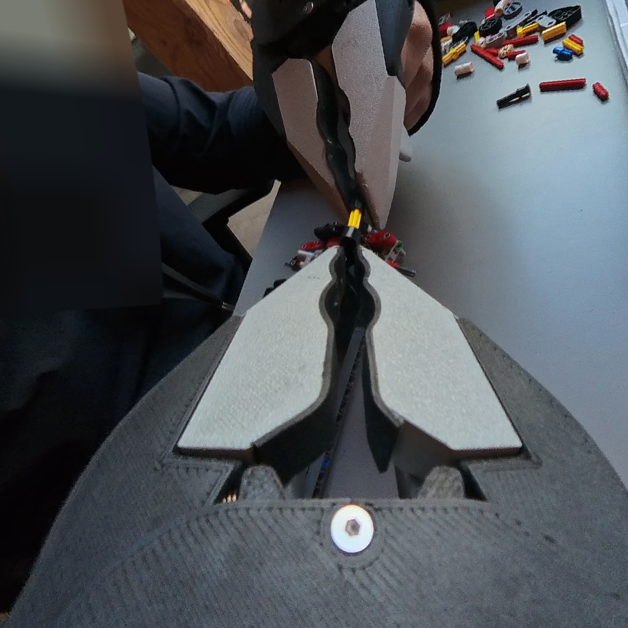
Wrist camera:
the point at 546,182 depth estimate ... 8 inches
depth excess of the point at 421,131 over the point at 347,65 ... 6 inches
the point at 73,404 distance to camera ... 12 inches
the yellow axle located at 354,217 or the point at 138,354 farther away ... The point at 138,354
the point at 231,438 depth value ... 3 inches
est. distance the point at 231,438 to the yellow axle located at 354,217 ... 4 inches
